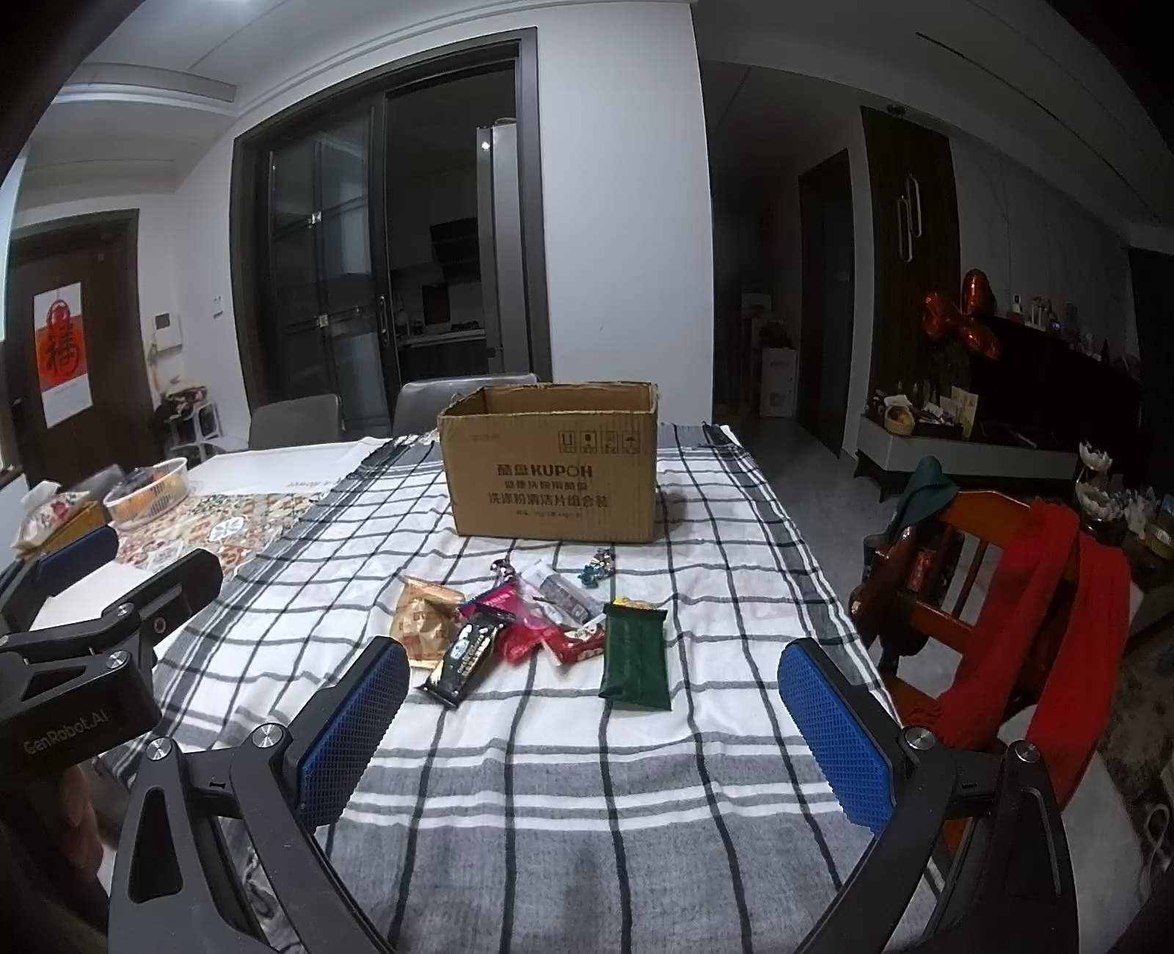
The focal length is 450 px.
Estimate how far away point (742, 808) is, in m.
0.214
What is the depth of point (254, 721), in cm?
25.5
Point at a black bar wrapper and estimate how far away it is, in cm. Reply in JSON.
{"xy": [470, 654], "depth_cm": 32.5}
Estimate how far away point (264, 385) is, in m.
1.768
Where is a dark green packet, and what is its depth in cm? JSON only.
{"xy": [635, 654], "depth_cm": 32.1}
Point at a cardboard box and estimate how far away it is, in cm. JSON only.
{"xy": [551, 463], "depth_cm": 46.3}
